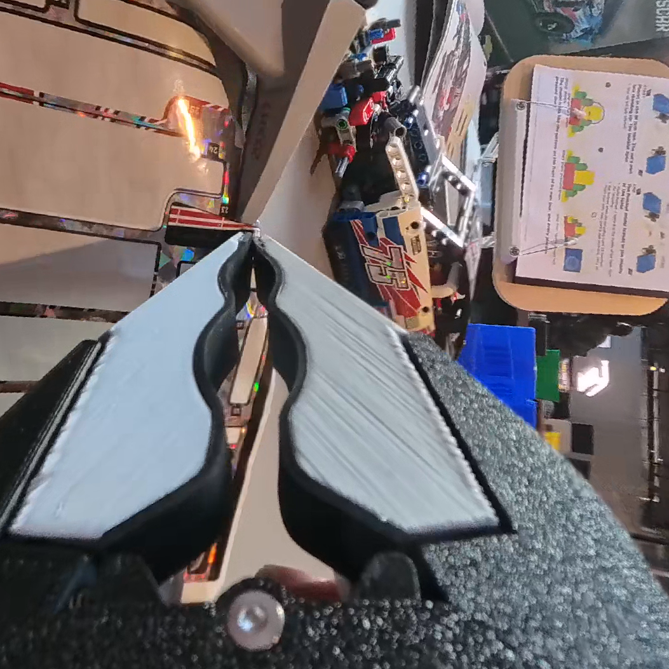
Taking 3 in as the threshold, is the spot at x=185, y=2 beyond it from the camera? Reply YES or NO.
YES
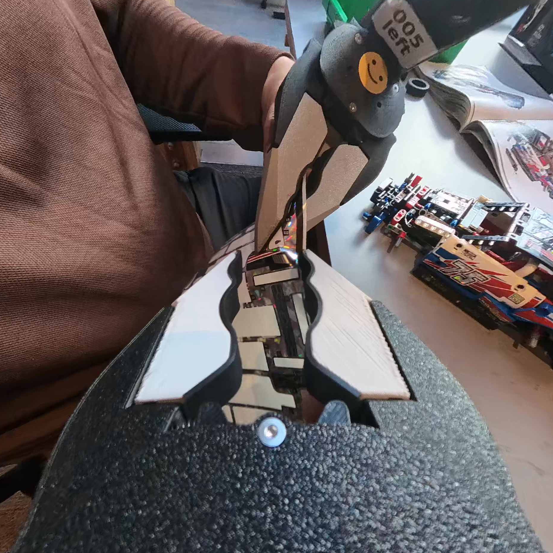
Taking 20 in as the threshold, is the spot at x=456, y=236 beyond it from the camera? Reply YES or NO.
NO
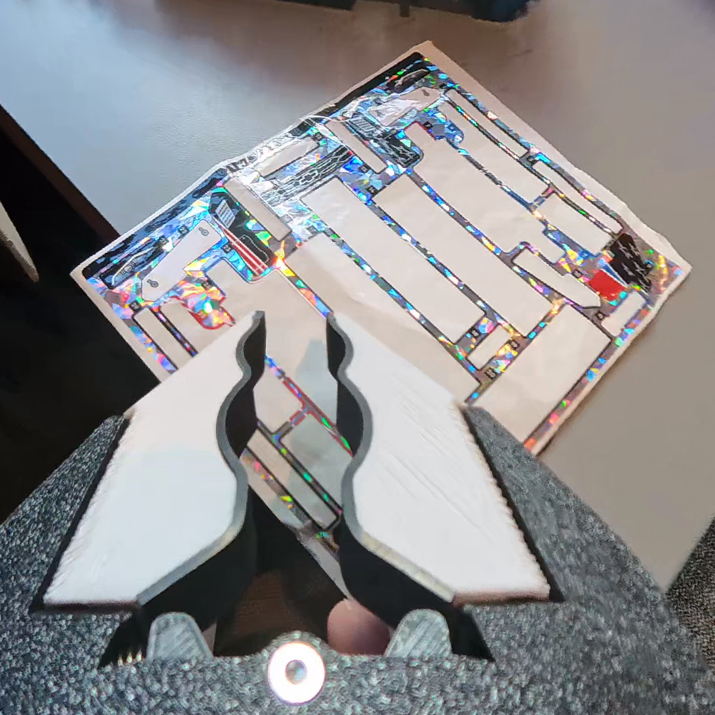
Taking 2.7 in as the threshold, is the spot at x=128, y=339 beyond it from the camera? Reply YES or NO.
YES
